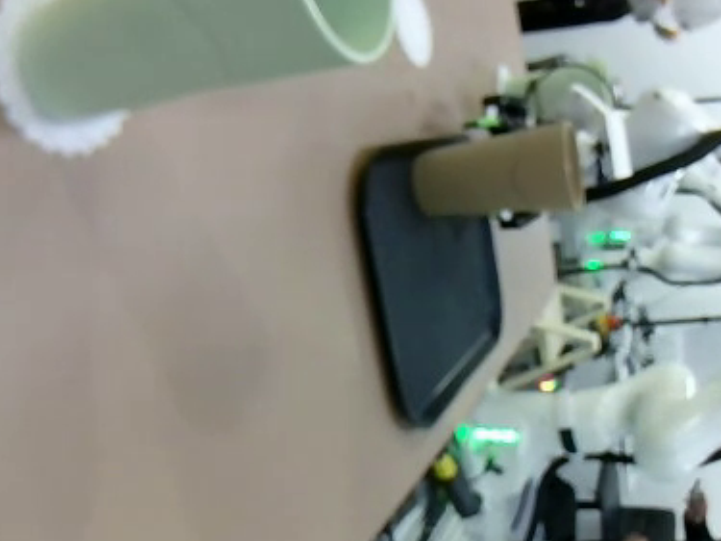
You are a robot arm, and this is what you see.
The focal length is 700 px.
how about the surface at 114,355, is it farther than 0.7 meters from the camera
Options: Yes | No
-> No
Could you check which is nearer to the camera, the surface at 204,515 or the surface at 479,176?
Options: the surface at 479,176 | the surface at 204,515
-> the surface at 204,515
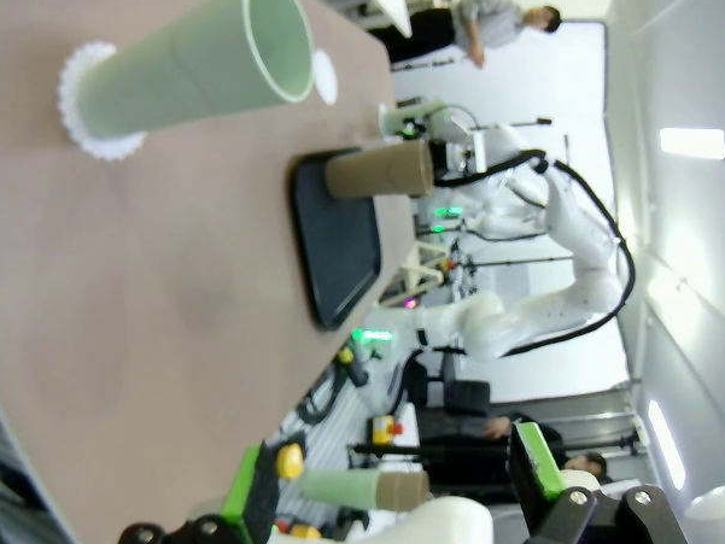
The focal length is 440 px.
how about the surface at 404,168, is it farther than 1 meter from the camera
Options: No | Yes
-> No
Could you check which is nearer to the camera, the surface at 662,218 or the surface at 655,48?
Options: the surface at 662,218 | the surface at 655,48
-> the surface at 655,48
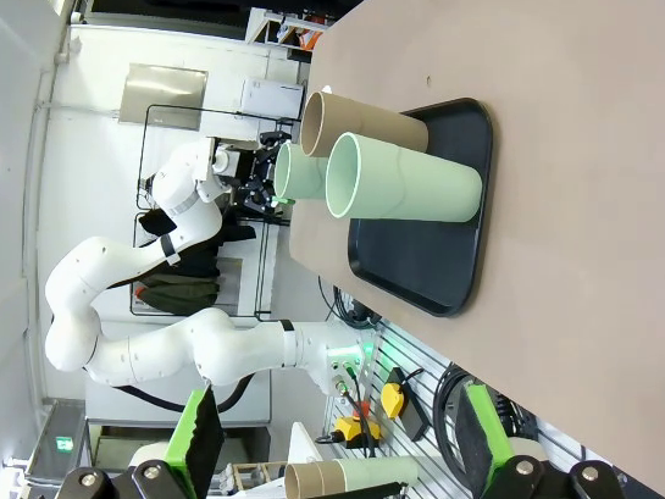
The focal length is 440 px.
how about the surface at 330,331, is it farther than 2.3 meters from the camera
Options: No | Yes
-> No
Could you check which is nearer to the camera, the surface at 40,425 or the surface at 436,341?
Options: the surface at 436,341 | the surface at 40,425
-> the surface at 436,341
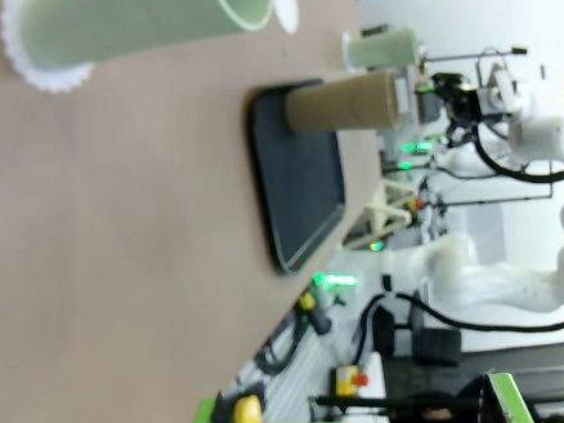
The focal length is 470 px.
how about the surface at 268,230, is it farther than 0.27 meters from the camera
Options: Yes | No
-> Yes
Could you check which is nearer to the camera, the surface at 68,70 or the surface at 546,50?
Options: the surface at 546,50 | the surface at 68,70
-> the surface at 68,70
